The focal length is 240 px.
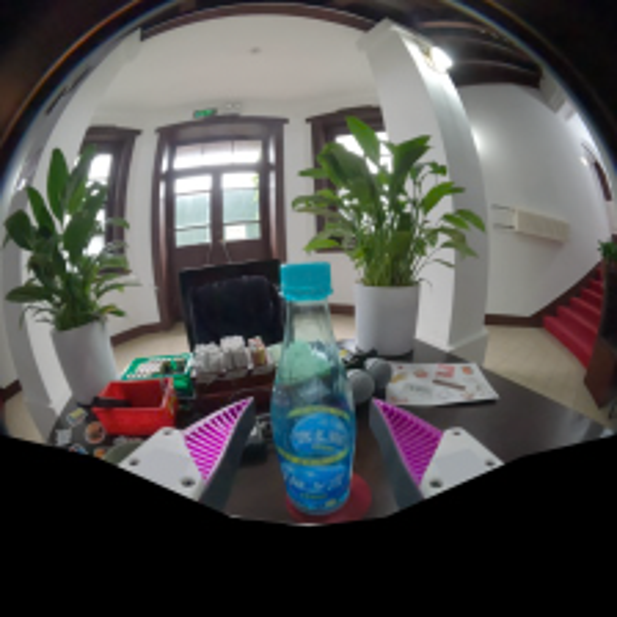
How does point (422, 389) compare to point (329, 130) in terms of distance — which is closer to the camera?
point (422, 389)

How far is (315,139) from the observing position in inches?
101.28

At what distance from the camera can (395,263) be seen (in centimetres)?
48.7

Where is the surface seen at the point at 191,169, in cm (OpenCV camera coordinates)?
(-163.0, -189.4, 260.4)

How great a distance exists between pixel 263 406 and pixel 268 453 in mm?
99

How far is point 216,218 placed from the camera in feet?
9.486

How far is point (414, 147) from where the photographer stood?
380 millimetres

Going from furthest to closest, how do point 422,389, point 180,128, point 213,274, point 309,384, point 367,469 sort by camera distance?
point 180,128
point 213,274
point 422,389
point 367,469
point 309,384

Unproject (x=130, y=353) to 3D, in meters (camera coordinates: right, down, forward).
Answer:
(-1.910, 0.499, 1.994)

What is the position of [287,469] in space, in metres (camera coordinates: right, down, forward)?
(-0.017, 0.126, 0.155)

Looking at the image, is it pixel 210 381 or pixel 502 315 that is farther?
pixel 502 315

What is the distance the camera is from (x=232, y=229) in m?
2.979

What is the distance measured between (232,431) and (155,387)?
33.5 centimetres

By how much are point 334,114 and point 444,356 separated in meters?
3.230

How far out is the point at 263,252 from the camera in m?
3.142

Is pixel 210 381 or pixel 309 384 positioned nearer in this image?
pixel 309 384

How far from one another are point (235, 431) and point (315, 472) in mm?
82

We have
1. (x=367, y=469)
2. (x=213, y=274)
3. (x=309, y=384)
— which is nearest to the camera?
(x=309, y=384)

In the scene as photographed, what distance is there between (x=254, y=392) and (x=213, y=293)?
587 mm

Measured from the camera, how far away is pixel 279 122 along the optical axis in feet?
8.283

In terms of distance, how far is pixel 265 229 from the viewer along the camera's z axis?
10.036 ft

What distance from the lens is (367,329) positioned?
1.692 feet

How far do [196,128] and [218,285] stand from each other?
2906 millimetres
